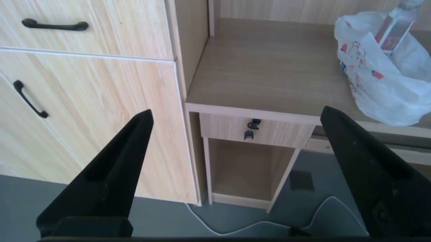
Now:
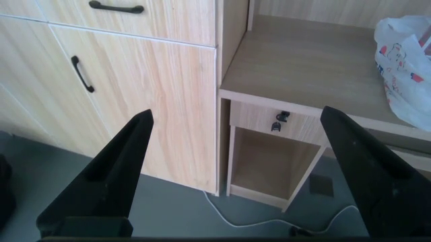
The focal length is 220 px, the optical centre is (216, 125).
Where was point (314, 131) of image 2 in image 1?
[287, 135]
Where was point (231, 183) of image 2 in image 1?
[213, 191]
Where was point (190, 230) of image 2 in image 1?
out of view
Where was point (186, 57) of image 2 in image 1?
[145, 73]
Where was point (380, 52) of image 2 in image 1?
[342, 49]
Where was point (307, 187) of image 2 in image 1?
[288, 185]
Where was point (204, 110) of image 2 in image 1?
[172, 125]
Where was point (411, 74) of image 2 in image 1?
[372, 71]
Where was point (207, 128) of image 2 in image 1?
[179, 142]
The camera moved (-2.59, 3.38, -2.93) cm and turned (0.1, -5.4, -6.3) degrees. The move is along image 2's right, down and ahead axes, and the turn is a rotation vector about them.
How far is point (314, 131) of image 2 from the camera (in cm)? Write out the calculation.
In image 1: (287, 135)
Lens distortion: small
Corrected for the turn = (287, 135) rotated by (-0.1, 5.4, 6.3) degrees = (309, 145)
Disparity in y = 145 − 131 = 14 px
Pixels from centre = 145 − 125 = 20 px
Depth = (focal length × move down − pixels from centre × move ahead) ÷ disparity = (220 × 3.38 − 20 × (-2.93)) ÷ 14 = (743.6 − (-58.6)) ÷ 14 = 802.2 ÷ 14 = 57.3 cm
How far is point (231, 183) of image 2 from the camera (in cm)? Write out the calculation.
In image 1: (213, 191)
Lens distortion: small
Corrected for the turn = (213, 191) rotated by (-0.1, 5.4, 6.3) degrees = (226, 192)
Disparity in y = 192 − 183 = 9 px, too small to triangulate
Depth by eye ≈ 99.3 cm
